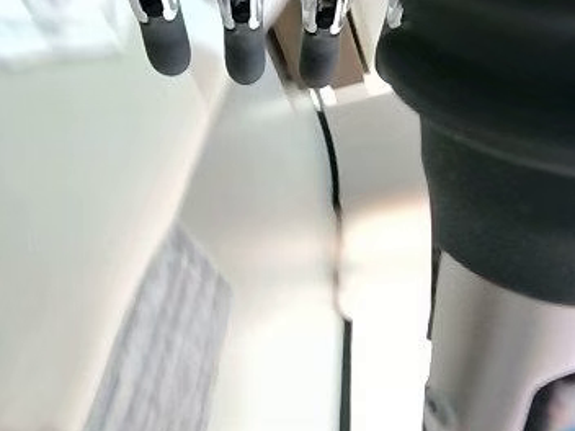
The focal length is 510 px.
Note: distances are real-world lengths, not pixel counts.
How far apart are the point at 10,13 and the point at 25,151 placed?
61 mm

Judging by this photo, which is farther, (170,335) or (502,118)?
(170,335)

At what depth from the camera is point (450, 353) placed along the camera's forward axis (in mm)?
90

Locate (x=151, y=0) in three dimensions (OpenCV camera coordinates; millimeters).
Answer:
(-39, -61, 140)

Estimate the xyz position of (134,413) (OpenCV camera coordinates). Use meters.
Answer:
(-0.275, 0.353, 0.931)

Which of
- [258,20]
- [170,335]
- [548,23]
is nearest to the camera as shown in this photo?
[548,23]

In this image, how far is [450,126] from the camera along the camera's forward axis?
2.42 inches

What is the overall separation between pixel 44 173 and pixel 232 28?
0.445 feet

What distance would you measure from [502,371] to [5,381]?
0.240 m

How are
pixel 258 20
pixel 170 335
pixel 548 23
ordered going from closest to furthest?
1. pixel 548 23
2. pixel 258 20
3. pixel 170 335

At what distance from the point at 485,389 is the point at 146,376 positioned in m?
0.976

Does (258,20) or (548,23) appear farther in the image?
(258,20)

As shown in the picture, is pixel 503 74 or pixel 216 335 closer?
pixel 503 74

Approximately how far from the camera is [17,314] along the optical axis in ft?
0.794

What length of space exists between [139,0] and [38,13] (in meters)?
0.122

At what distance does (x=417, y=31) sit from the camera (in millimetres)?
61

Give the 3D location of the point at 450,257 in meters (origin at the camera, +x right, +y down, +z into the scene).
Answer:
(0.026, 0.007, 0.083)

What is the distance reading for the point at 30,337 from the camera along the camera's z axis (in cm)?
25.0

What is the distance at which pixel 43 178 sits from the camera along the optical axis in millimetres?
242

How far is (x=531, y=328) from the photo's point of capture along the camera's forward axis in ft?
0.245

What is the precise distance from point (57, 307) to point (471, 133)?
0.250m

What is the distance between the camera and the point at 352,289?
2294mm

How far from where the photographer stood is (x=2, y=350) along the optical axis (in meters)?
0.240
